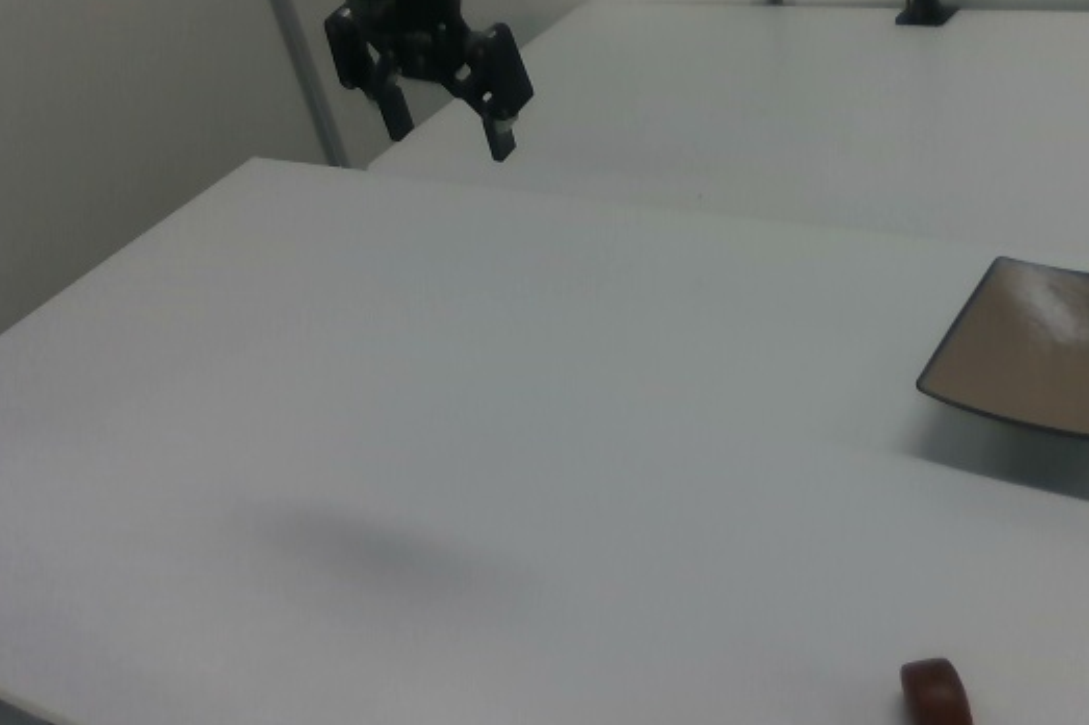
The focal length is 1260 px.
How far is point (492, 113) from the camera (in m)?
0.874
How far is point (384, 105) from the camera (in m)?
0.923
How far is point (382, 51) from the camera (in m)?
0.870
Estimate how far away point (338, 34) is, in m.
0.891
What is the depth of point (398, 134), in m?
0.945
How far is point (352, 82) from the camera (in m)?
0.919
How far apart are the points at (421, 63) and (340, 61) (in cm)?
8.4
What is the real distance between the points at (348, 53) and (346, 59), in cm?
0.6
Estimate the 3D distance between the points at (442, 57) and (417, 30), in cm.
3.4
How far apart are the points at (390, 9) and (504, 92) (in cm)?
9.2
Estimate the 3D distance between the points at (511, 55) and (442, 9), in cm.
5.5
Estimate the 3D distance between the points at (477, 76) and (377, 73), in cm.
7.5
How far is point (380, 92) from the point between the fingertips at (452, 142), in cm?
6.3
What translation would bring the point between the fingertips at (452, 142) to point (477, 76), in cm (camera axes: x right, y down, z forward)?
2.7, -4.0, -5.8
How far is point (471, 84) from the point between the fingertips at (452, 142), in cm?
7.6
